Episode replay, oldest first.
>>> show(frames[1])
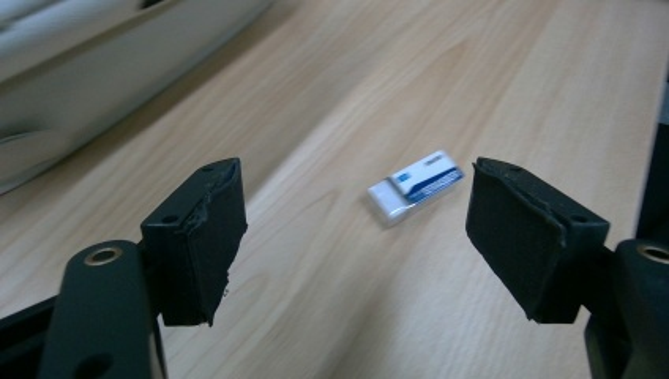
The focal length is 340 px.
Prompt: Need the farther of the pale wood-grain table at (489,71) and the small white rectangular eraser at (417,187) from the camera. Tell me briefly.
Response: It's the pale wood-grain table.

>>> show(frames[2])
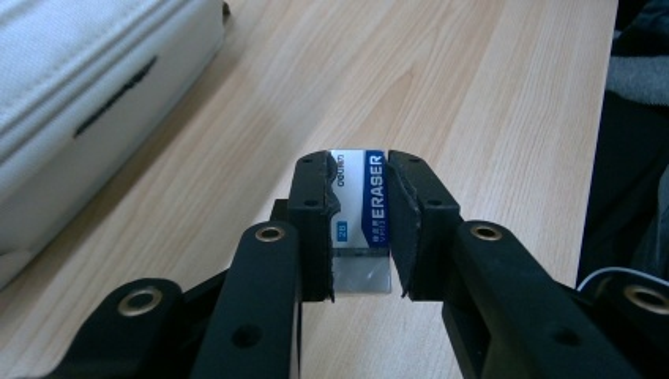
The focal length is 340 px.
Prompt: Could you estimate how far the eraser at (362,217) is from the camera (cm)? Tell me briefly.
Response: The camera is 10.7 cm from the eraser at (362,217).

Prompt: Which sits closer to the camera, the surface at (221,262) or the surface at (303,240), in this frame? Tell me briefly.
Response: The surface at (303,240), I think.

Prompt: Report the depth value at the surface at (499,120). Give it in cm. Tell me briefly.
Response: About 21.2 cm.

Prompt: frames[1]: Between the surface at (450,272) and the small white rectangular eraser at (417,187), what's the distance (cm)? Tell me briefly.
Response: The distance is about 3.8 cm.

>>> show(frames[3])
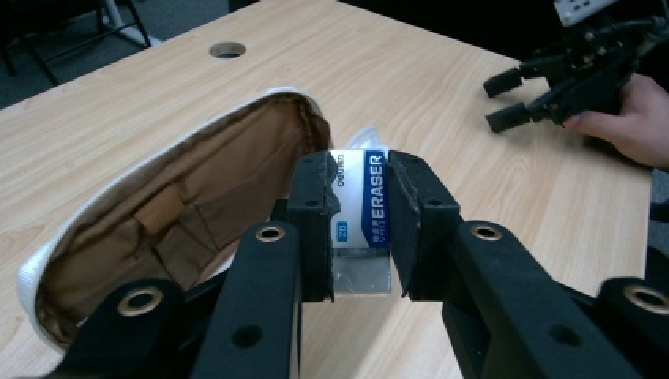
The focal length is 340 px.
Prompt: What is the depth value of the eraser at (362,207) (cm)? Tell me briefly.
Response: 10.9 cm, roughly.

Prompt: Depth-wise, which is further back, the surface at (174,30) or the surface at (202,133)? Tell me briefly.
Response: My answer is the surface at (174,30).

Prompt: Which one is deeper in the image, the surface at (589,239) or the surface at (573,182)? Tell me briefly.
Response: It's the surface at (573,182).

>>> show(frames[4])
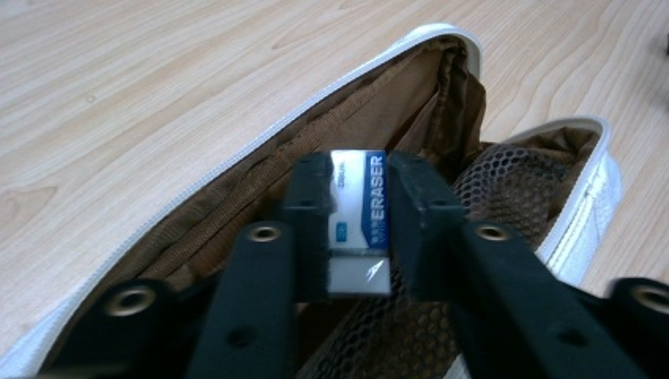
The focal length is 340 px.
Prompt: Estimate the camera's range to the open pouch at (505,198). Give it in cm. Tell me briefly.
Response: 14.2 cm.

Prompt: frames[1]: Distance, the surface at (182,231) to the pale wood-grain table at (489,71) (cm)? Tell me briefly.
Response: My estimate is 20.8 cm.

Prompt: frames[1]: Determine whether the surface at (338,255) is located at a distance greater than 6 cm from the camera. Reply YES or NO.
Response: YES

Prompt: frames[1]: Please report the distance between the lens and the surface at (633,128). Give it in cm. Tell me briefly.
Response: Depth: 19.8 cm.

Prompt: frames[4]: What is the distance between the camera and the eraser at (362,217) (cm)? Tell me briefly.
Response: The camera is 10.5 cm from the eraser at (362,217).

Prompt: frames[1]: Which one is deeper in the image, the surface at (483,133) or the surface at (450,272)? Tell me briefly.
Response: The surface at (483,133), by depth.

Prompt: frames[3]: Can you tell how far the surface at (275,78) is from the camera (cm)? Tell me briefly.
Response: 43.6 cm.

